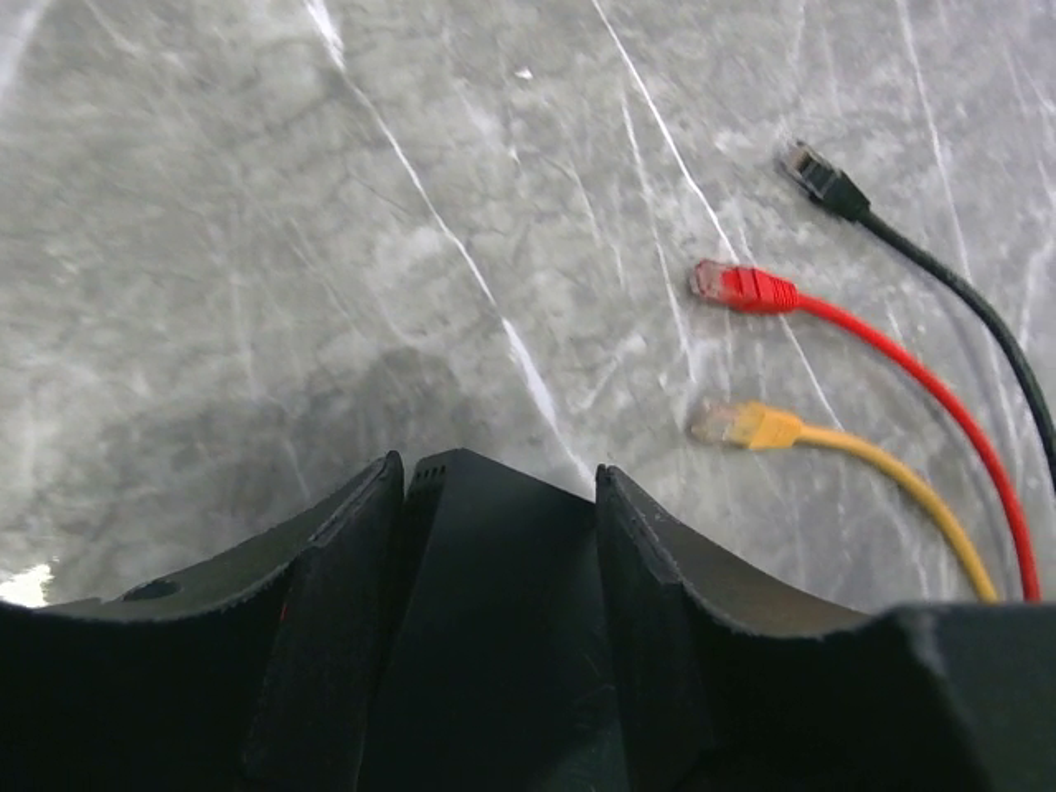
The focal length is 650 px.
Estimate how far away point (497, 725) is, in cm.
13.4
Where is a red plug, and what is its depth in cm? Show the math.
Pixel: (749, 289)
Endpoints: (741, 310), (749, 268)
Size in pixels = √((749 − 741)² + (310 − 268)²) = 43 px
Physical size ≈ 1.5 cm
Depth = focal length × physical size ÷ size in pixels = 650 × 1.5 ÷ 43 = 22.7 cm
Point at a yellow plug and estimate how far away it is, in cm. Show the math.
Pixel: (749, 424)
Endpoints: (746, 403), (746, 447)
Size in pixels = 447 − 403 = 44 px
Physical size ≈ 1.5 cm
Depth = focal length × physical size ÷ size in pixels = 650 × 1.5 ÷ 44 = 22.2 cm
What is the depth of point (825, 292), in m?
0.253
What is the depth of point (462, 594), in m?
0.136
